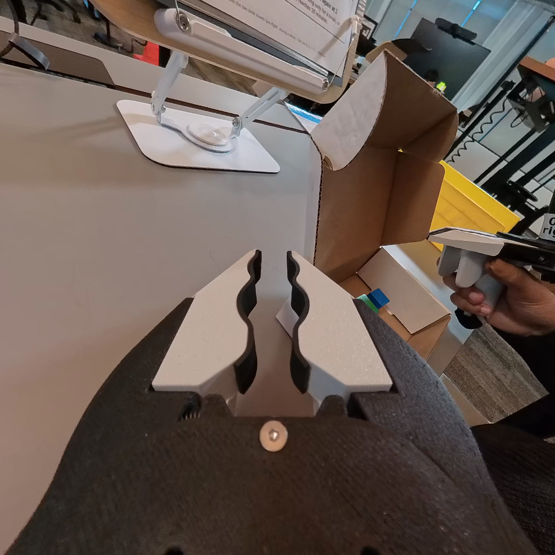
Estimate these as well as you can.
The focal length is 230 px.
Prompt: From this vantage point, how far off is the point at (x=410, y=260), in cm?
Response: 41.2 cm

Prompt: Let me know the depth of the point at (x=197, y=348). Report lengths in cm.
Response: 7.4 cm

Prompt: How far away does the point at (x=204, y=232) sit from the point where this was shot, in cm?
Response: 25.5 cm

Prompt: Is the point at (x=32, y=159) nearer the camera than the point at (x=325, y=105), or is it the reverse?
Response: The point at (x=32, y=159)

